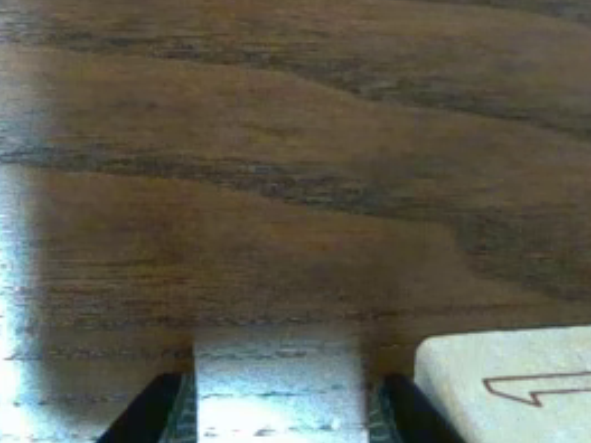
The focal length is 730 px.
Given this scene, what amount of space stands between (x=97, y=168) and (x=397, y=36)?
0.130 feet

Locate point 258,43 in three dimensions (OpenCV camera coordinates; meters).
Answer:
(-0.004, -0.021, 0.085)

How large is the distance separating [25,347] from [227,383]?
2.6 centimetres

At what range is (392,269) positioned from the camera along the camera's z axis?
0.096m

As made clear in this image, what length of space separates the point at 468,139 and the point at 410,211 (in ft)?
0.038

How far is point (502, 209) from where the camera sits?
0.095 m

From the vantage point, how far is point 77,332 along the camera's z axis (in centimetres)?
9.4

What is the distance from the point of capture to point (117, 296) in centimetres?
9.3

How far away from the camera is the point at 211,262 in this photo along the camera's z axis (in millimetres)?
93

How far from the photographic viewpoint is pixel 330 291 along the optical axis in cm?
9.6

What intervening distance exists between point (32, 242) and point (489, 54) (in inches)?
2.40

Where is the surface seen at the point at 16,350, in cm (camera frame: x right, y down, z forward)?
(-3.6, 1.6, 9.4)

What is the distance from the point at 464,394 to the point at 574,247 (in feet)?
0.086

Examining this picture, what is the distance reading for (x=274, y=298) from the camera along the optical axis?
9.6 cm

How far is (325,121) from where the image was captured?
8.9 cm

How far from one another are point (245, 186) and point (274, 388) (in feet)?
0.092

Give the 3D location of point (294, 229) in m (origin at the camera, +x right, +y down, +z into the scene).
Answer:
(0.000, 0.001, 0.093)

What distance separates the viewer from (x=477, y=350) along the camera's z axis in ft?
0.315
